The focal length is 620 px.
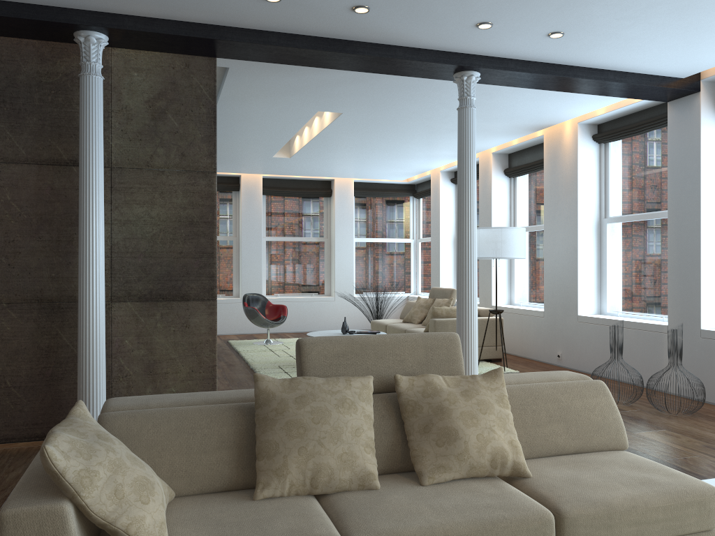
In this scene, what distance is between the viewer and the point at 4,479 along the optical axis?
3.68m

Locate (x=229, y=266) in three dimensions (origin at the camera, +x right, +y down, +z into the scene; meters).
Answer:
(-2.46, -0.02, 11.90)

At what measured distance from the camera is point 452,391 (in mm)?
2687

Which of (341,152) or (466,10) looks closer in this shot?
(466,10)

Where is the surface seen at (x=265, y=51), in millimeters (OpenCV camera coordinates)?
(-698, -1642, 4704)

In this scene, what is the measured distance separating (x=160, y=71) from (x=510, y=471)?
3.85 metres

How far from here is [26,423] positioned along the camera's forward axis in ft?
14.6

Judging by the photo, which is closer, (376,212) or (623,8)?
(623,8)

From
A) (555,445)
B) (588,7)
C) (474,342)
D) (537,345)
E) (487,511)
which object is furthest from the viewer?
(537,345)

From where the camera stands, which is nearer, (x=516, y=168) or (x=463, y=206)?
(x=463, y=206)

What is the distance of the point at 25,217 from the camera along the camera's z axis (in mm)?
4457

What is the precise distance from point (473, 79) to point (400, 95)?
1214mm

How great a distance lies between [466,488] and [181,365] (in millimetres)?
2973

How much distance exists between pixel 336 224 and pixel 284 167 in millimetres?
1872

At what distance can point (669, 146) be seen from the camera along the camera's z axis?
20.1ft

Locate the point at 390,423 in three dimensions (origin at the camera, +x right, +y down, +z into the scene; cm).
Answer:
(14, 67, 266)

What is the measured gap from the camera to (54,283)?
4.51m

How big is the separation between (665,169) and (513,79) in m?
2.39

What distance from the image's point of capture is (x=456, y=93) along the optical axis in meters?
6.21

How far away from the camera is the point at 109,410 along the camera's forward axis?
2479 mm

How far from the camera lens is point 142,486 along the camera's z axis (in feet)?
6.44

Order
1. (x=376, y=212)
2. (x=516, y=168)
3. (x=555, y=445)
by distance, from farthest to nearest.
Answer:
(x=376, y=212)
(x=516, y=168)
(x=555, y=445)

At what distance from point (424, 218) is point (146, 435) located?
35.3ft
